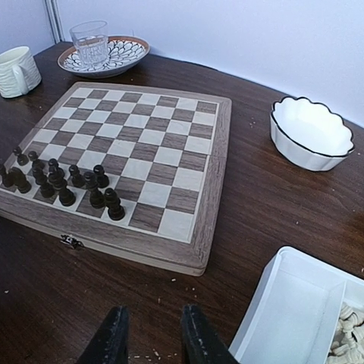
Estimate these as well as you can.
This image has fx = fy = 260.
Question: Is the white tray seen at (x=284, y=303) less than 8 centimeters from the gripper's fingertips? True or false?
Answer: False

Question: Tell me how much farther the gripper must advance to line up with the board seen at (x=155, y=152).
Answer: 24.3 centimeters

